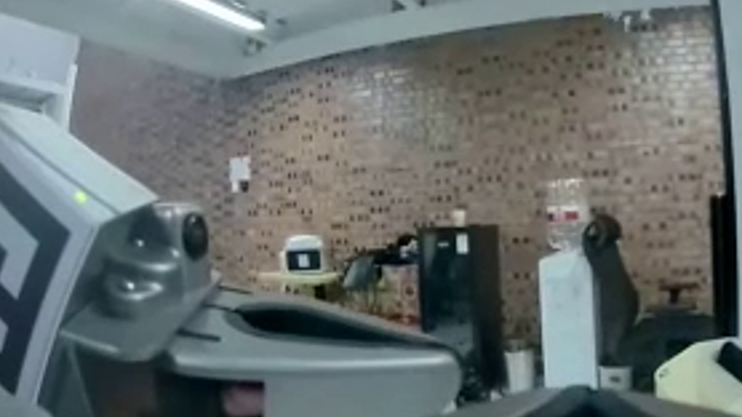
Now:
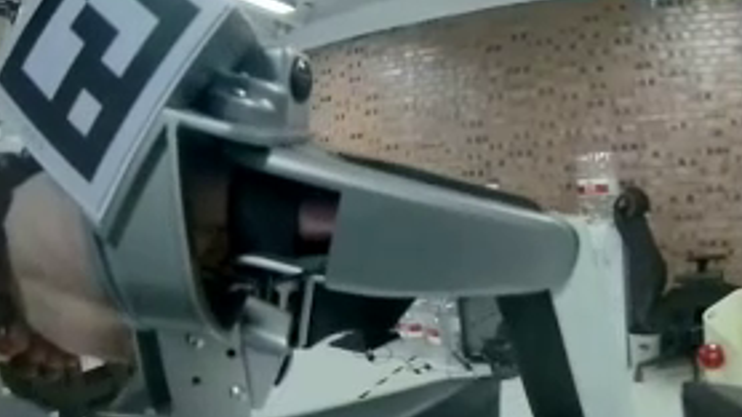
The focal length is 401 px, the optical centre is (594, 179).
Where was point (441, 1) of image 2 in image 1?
[414, 22]
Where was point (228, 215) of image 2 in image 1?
moved
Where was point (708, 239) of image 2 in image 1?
[681, 267]
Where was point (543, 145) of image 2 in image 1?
[513, 170]
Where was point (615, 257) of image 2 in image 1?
[584, 287]
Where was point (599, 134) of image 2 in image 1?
[569, 160]
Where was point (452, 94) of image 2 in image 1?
[421, 117]
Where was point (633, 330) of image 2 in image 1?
[604, 362]
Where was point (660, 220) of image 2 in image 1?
[632, 248]
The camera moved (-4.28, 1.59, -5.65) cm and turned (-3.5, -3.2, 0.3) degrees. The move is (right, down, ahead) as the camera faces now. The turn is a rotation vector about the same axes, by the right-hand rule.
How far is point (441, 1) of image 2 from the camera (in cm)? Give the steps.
Same point in image 1: (414, 22)
Lens distortion: too large to triangulate
Estimated depth ~ 291.1 cm
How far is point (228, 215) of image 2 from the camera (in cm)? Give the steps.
Same point in image 1: it moved, so can't triangulate
Estimated depth ~ 9.4 cm
